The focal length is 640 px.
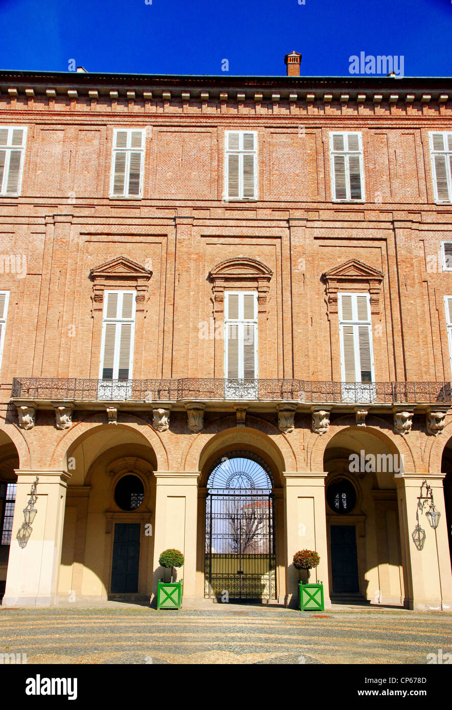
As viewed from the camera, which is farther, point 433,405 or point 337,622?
point 433,405

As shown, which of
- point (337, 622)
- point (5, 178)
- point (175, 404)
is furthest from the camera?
point (5, 178)

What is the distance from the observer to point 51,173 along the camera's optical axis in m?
23.3

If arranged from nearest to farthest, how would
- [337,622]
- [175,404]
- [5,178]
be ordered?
1. [337,622]
2. [175,404]
3. [5,178]

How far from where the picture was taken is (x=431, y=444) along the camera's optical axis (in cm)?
2017

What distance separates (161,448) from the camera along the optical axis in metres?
19.9

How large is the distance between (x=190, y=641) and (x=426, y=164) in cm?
1904

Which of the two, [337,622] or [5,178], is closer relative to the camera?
[337,622]

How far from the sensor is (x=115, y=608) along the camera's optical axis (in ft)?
61.0

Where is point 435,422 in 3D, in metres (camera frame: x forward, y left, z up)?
(20.11, -6.64, -2.14)

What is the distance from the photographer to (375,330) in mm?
21797

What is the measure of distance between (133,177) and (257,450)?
1112 cm

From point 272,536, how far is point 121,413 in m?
7.63

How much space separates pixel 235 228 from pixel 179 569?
11.7 metres

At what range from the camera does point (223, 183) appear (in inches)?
915

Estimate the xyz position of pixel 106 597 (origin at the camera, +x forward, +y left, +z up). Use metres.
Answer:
(22.50, 4.21, -8.58)

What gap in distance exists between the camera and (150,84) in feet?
77.3

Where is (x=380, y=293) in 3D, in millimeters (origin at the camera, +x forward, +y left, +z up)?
(22125, -5370, 2125)

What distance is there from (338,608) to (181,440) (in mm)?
6983

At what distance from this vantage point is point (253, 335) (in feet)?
70.4

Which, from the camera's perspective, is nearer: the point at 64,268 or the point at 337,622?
the point at 337,622

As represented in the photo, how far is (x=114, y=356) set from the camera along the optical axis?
21.3 m

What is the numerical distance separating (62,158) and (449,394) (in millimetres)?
16005
